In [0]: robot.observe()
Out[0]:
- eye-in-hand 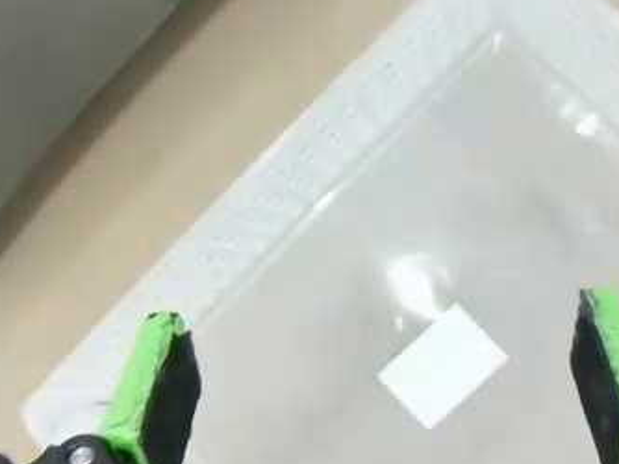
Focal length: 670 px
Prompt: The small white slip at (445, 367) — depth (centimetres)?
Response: 30.3

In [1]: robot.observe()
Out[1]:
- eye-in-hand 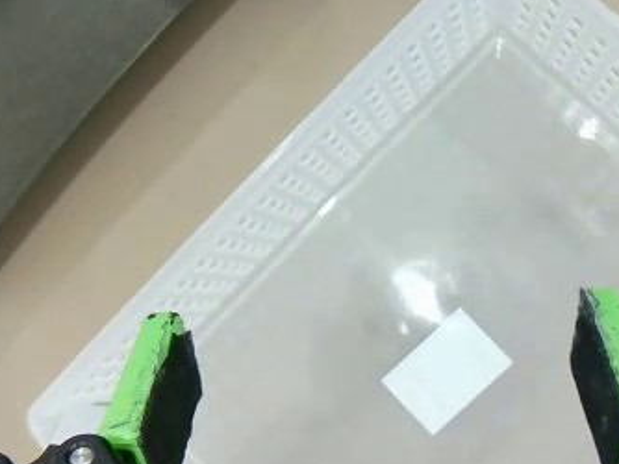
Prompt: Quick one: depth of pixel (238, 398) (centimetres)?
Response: 32.7

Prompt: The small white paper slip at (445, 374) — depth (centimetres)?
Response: 30.3

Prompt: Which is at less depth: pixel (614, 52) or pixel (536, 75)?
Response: pixel (614, 52)

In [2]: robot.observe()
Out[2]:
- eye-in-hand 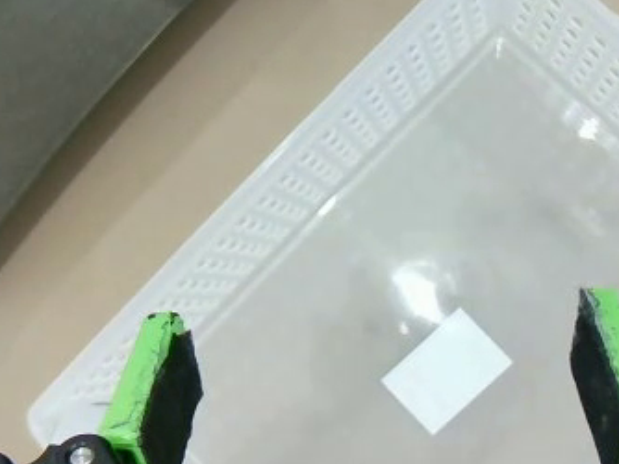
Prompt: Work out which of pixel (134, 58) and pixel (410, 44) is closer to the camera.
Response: pixel (410, 44)

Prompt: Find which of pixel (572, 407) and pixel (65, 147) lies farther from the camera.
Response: pixel (65, 147)

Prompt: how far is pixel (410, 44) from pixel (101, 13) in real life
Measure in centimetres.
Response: 19.5

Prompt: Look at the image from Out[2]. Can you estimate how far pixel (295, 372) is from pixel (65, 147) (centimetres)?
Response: 17.2

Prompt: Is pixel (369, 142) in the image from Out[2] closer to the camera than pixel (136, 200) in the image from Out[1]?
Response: yes

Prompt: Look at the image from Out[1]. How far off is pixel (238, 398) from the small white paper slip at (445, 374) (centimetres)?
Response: 10.2

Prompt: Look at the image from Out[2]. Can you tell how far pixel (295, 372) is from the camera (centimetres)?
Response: 32.0

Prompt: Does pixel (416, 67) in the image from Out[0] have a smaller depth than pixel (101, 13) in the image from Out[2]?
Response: yes

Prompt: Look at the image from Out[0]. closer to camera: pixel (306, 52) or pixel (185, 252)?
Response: pixel (185, 252)

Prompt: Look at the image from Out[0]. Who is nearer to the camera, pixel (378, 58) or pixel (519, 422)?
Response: pixel (378, 58)

